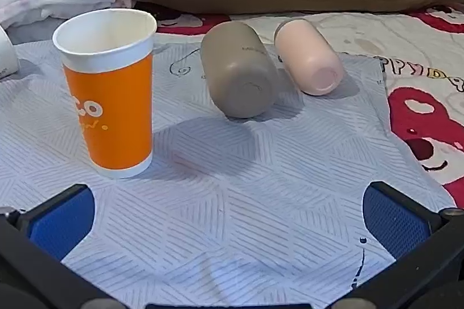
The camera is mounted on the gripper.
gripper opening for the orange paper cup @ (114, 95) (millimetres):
66
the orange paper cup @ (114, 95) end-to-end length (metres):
0.148
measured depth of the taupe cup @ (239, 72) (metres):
0.421
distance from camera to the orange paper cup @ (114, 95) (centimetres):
31.5
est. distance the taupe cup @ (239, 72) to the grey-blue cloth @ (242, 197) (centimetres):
12.9
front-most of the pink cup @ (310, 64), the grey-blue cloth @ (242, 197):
grey-blue cloth
